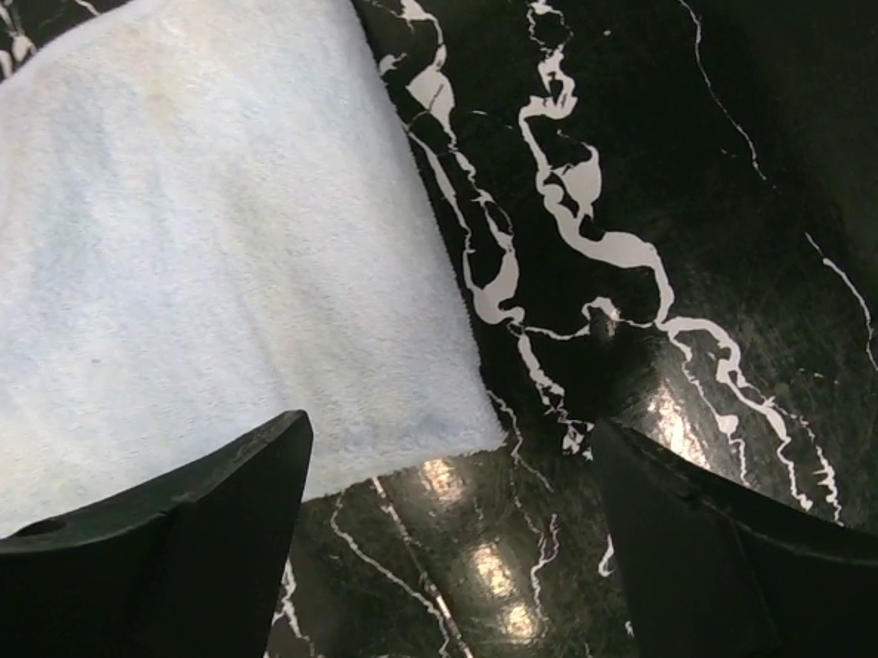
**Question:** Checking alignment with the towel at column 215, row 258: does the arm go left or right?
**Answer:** left

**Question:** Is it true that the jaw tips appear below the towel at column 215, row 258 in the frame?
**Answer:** yes

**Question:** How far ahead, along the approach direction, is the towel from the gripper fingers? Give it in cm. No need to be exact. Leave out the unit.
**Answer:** 8

